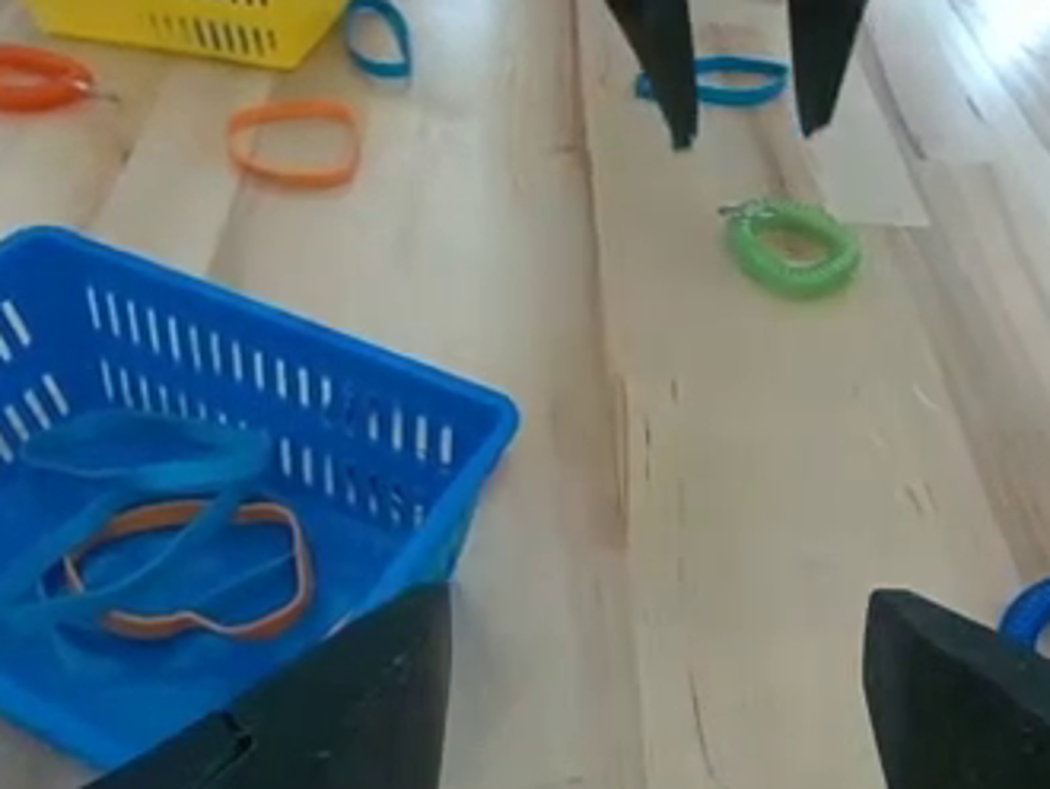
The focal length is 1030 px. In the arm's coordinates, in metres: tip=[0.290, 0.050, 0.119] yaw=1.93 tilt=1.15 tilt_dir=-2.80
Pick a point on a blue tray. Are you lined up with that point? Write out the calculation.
Blue tray: at (52, 475)
Spot straight below the gripper: below the picture
Gap right in the picture: about -0.151 m
Gap up in the picture: about 0.132 m
Picture right, in the arm's axes = (cos(yaw), sin(yaw)) = (cos(1.93), sin(1.93)) = (-0.352, 0.936)
Picture up, in the arm's axes = (-sin(yaw), cos(yaw)) = (-0.936, -0.352)
Move = gap right * picture right + gap up * picture up = -0.151 * (-0.352, 0.936) + 0.132 * (-0.936, -0.352) = (-0.070, -0.188) m
Goal = tip + move = (0.290, 0.050) + (-0.070, -0.188) = (0.220, -0.138) m
Length of the move = sqrt((-0.070)^2 + (-0.188)^2) = 0.201 m
Lined up (within 0.02 m)? 0.201 >= 0.02, so no
